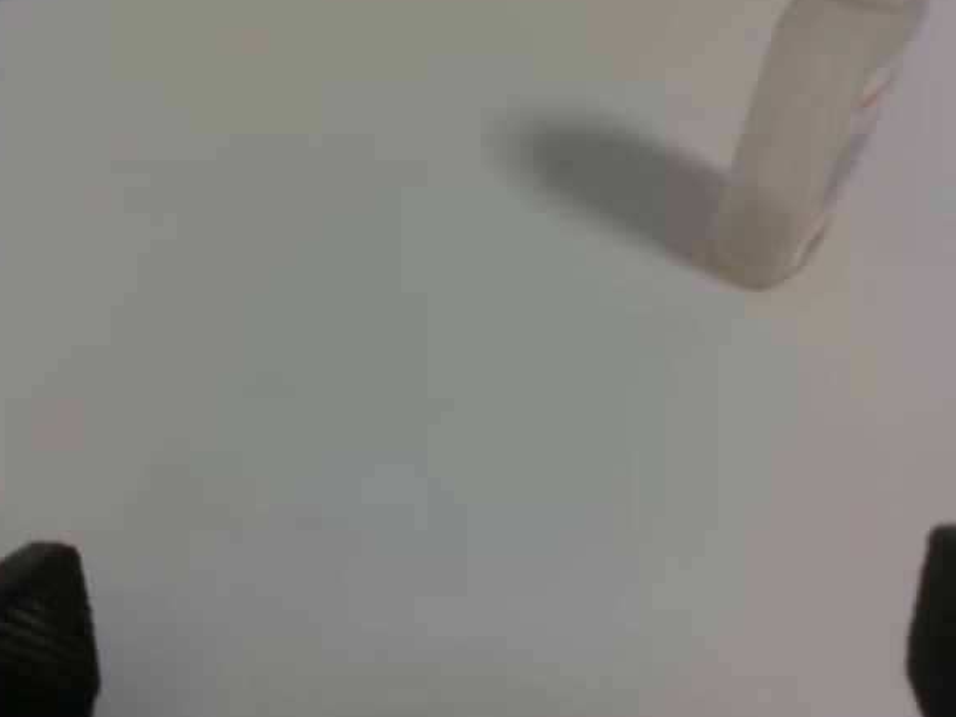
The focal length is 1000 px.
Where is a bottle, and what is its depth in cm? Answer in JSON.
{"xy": [808, 141], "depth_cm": 39.6}
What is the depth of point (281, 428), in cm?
41.3
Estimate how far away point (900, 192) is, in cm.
50.1
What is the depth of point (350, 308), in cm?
45.0
